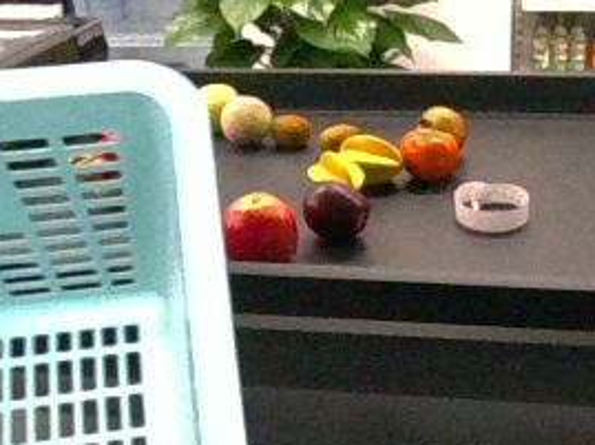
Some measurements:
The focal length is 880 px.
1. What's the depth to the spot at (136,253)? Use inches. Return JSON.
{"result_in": 19.8}
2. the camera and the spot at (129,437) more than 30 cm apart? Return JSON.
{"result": true}
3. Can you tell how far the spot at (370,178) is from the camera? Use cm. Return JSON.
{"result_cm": 125.0}
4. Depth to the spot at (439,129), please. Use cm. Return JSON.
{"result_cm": 130.6}
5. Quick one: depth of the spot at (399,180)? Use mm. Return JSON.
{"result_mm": 1269}
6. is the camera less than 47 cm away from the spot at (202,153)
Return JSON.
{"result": true}
